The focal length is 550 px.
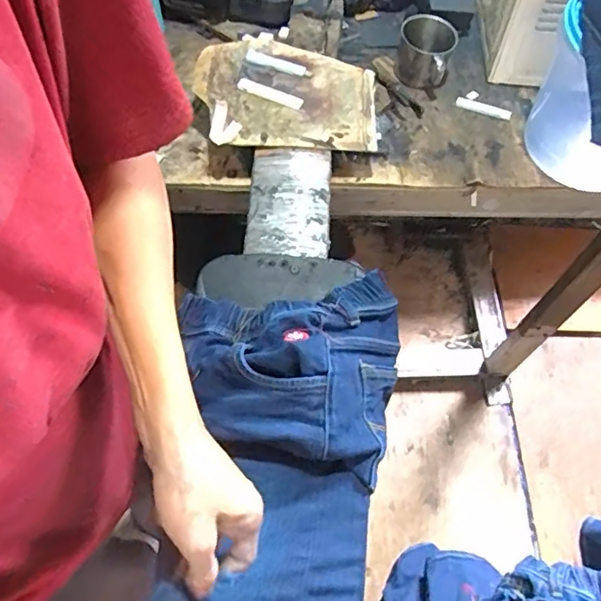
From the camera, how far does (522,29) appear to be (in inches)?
30.02

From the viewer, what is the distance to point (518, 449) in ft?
4.662

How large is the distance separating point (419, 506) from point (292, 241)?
3.206 feet

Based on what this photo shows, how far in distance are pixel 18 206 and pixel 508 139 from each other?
2.276ft

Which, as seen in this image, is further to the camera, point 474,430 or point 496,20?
point 474,430

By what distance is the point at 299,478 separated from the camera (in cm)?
51.2

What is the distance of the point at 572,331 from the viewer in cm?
152.8

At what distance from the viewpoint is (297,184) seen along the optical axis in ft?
2.166

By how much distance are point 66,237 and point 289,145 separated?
0.430 meters

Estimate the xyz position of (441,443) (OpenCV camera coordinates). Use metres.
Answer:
(0.360, 0.361, 1.420)

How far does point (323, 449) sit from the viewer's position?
0.489 metres

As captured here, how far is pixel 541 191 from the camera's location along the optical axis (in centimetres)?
73.7

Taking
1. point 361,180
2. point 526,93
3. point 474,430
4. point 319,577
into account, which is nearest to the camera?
point 319,577

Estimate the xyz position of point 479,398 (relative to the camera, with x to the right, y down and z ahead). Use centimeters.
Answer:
(47.3, 25.6, 145.1)

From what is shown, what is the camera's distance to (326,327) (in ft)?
1.746

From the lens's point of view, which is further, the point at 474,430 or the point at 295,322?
the point at 474,430

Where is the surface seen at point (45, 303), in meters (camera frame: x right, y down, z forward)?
(-0.139, 0.001, 0.314)

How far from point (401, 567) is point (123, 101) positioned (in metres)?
0.970

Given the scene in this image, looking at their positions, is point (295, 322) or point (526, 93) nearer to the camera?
point (295, 322)

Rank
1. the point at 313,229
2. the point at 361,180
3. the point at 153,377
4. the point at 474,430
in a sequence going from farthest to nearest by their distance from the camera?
1. the point at 474,430
2. the point at 361,180
3. the point at 313,229
4. the point at 153,377

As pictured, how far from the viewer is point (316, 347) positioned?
510mm

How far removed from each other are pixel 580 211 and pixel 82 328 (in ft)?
2.389

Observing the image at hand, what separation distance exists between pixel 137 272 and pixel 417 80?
1.912 ft
